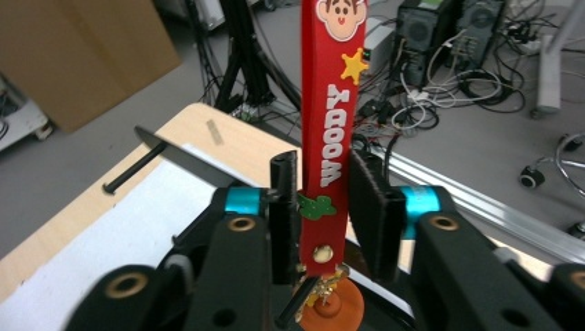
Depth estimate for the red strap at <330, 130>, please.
0.09 m

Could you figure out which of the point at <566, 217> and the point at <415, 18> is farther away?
The point at <415, 18>

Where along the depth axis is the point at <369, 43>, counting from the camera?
1.38 m

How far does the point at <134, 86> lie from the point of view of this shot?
1.71 m

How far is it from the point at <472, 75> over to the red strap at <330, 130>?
1.53 m

